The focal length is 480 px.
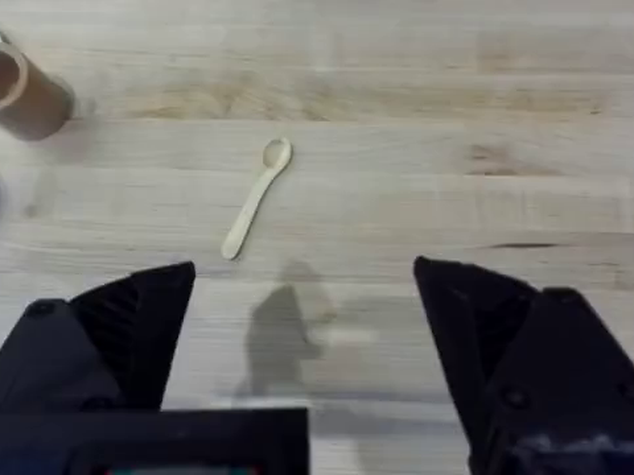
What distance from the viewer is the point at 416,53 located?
1.378 ft

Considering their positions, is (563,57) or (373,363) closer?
(373,363)

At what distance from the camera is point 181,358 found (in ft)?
1.223

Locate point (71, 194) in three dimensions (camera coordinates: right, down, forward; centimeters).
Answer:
(-20.6, -3.6, 39.8)

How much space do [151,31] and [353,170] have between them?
223 millimetres

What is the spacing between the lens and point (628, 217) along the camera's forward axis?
39.1 centimetres

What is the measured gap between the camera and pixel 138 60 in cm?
42.1

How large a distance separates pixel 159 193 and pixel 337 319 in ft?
0.590

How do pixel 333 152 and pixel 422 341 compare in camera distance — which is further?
pixel 333 152

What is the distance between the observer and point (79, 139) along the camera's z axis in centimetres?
40.7

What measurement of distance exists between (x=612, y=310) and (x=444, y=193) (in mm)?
154

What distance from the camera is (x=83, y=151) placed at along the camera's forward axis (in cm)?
40.5

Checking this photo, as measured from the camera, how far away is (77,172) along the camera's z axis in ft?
1.319

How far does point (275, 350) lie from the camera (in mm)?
373

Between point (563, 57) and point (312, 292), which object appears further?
point (563, 57)

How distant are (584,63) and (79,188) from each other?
44.0 cm

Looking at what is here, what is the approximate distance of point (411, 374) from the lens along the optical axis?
1.214ft

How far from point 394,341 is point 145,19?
0.354 m

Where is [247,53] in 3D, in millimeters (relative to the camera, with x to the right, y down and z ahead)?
(-61, -163, 421)

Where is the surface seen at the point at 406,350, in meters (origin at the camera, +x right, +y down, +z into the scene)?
(0.068, 0.086, 0.373)

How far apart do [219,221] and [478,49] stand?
0.874ft
